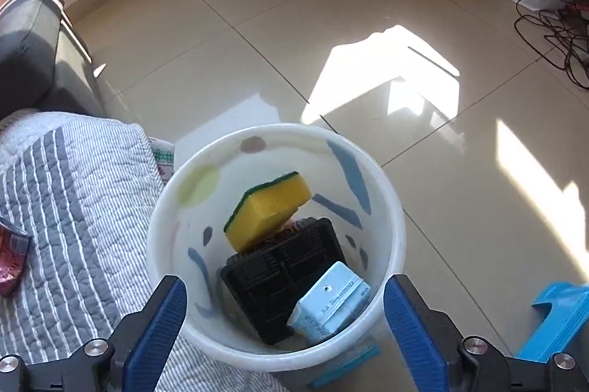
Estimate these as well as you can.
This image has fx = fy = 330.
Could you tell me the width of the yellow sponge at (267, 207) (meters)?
0.045
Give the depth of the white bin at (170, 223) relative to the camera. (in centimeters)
25.5
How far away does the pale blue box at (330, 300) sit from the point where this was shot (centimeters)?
25.4
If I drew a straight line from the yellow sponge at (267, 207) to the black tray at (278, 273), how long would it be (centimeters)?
5.9
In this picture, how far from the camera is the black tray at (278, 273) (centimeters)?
28.3
